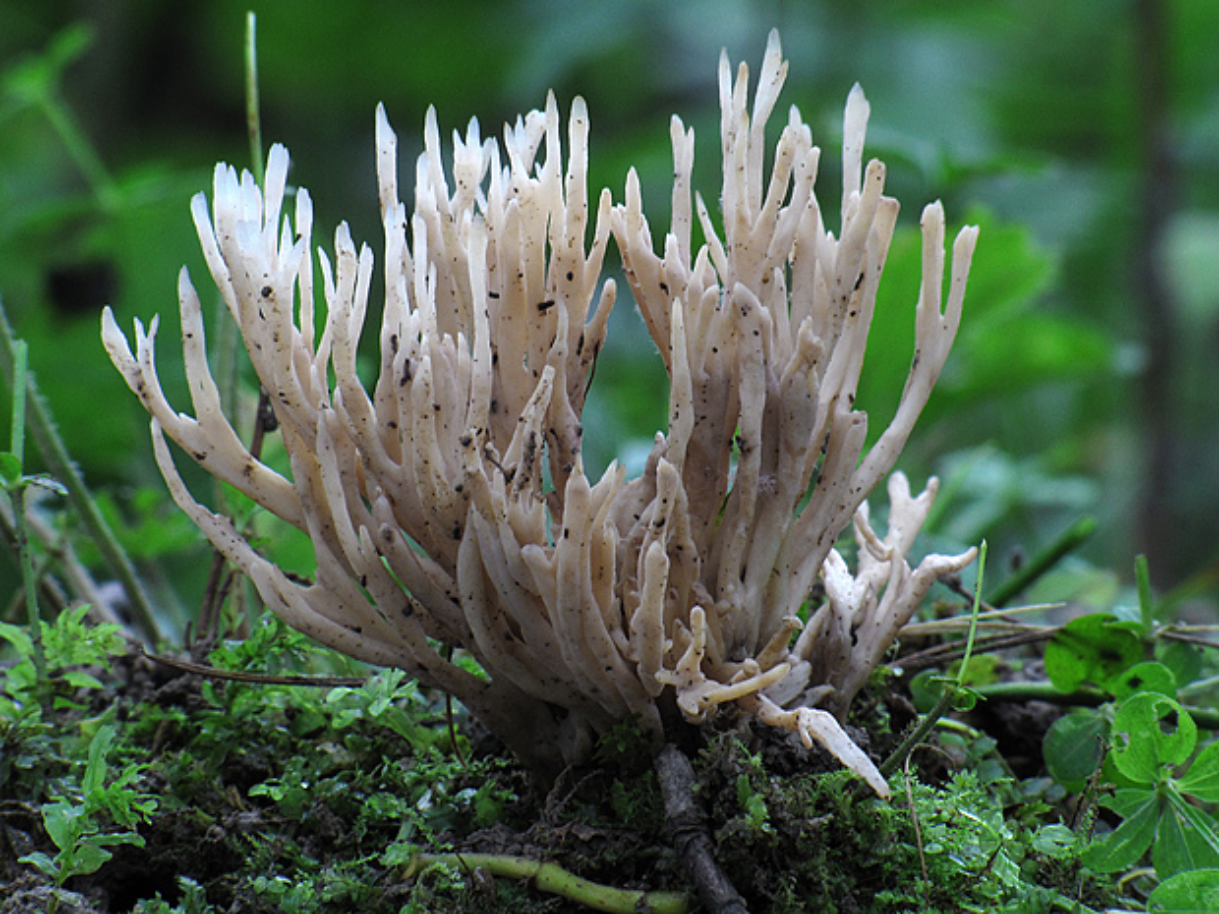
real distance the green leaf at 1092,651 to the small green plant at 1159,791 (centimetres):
3.0
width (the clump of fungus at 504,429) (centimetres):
8.4
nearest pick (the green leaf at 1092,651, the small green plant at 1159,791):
small green plant
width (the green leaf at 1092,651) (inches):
0.3
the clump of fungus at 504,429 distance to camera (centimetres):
17.3
